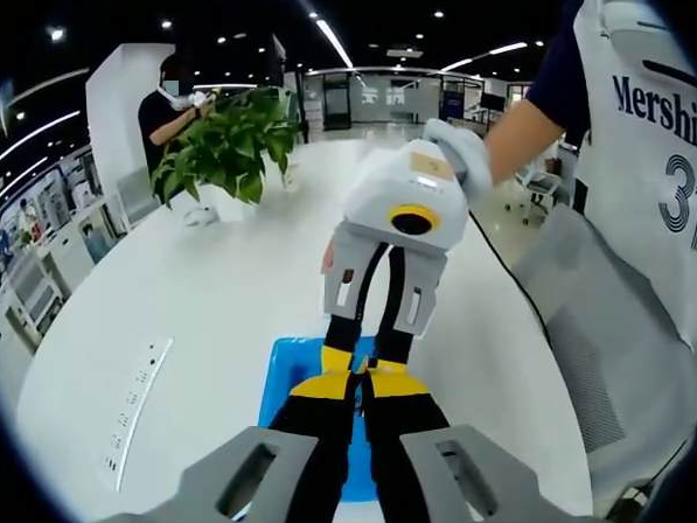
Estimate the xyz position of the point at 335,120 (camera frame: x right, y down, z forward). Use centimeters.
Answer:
(-35.4, -361.5, 560.7)

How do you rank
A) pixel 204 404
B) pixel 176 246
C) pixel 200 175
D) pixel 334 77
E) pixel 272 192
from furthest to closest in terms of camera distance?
pixel 334 77 > pixel 272 192 > pixel 176 246 > pixel 200 175 > pixel 204 404

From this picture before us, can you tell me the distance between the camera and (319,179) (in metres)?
0.86

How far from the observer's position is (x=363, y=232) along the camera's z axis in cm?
17.2

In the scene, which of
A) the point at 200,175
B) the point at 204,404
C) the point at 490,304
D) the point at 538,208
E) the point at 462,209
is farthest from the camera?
the point at 538,208

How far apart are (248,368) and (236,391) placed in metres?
0.04

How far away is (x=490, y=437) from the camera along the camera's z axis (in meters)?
0.18

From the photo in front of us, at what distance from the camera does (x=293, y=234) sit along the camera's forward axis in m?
0.54

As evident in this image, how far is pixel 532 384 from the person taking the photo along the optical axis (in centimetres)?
21.5

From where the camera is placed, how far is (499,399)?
21.3cm

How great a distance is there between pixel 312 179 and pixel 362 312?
2.583 ft

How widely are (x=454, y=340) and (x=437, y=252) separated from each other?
181mm

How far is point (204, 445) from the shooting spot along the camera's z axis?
7.25 inches

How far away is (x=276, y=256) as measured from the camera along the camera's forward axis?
47.5 cm

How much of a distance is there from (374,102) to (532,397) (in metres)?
6.57

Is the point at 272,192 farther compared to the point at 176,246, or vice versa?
the point at 272,192

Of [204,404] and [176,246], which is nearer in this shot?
[204,404]

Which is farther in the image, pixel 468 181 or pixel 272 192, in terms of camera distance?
pixel 272 192

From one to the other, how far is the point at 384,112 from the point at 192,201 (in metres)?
5.94

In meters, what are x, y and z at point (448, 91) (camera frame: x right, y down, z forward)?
(2.467, -4.239, 4.695)

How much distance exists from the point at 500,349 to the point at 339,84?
21.893ft

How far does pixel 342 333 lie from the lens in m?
0.16

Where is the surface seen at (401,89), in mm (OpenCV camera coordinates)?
(1271, -4279, 4937)
